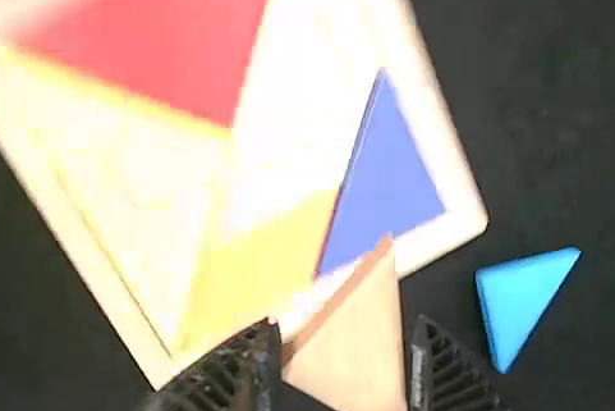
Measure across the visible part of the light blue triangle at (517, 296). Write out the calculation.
Real size ≈ 2.6 cm
Edges: (477, 271), (543, 313)
Size in the image = √((543 - 477)² + (313 - 271)²) = 78 px
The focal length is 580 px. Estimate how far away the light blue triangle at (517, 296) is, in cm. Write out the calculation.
Distance = focal length · real size / size in the image = 580 · 2.6 / 78 = 19.3 cm
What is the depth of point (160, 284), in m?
0.182
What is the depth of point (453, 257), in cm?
19.5
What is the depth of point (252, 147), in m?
0.176
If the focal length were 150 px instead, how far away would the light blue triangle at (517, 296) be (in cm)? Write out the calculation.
Distance = focal length · real size / size in the image = 150 · 2.6 / 78 = 5.0 cm
